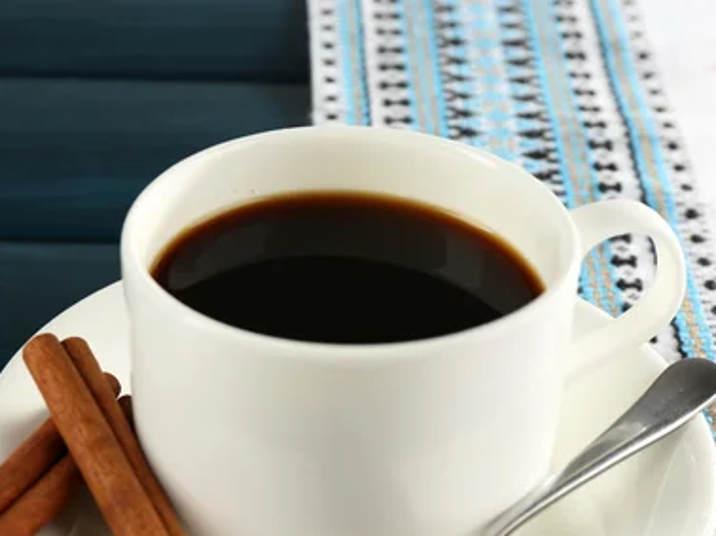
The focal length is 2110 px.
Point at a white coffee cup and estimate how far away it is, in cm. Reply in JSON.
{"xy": [364, 408], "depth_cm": 38.0}
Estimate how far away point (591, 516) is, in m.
0.428
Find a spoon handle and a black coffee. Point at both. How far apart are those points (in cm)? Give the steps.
Spoon handle: at (608, 447), depth ≈ 42.9 cm
Black coffee: at (345, 271), depth ≈ 42.9 cm
Difference in the image plane ≈ 6.4 cm
Depth difference = 42.9 - 42.9 = 0.0 cm
Distance = √(difference in the image plane² + depth difference²) = √(6.4² + 0.0²) = 6.4 cm
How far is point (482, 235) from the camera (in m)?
0.433
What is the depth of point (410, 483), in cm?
39.3
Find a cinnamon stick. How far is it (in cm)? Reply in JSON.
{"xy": [107, 472], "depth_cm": 41.7}
